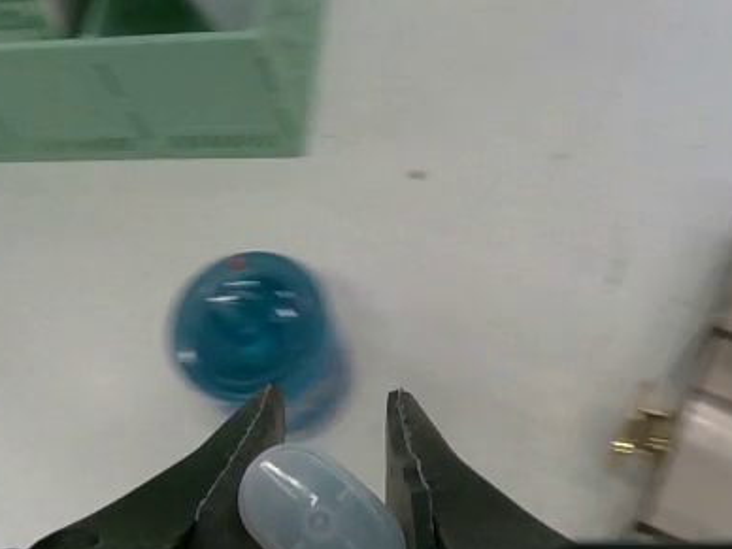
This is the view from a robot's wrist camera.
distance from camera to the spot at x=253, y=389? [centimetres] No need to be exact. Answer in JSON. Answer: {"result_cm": 28}
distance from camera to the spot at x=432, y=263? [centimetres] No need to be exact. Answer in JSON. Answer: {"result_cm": 37}
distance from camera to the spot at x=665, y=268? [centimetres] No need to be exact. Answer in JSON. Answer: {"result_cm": 35}
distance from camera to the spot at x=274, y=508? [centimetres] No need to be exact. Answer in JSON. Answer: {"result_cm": 9}
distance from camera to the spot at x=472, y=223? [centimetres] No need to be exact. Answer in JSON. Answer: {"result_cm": 37}
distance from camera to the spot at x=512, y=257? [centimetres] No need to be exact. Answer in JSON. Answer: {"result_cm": 36}
